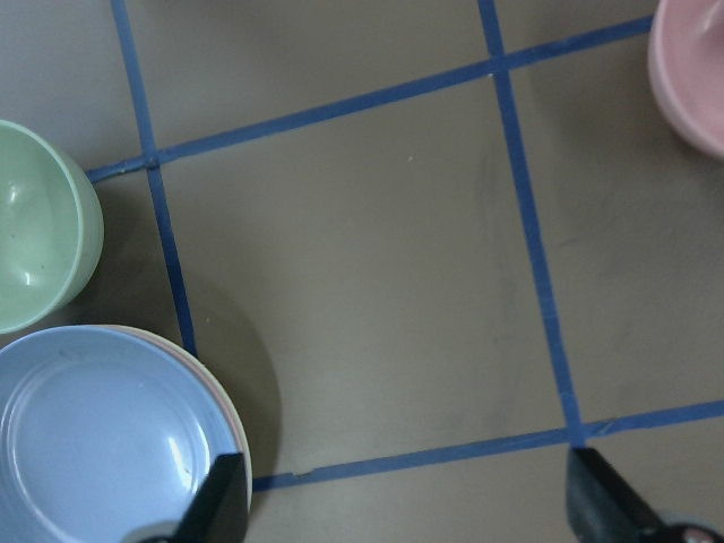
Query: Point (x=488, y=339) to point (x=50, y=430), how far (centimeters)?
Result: 31.6 cm.
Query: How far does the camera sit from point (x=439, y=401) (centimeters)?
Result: 34.5 cm.
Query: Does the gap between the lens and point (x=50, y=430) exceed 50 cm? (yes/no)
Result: No.
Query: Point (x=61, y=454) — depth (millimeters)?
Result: 375 mm.
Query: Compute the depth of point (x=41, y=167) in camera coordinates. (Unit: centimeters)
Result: 36.1 cm.
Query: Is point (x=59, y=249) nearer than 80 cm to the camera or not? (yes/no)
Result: Yes.
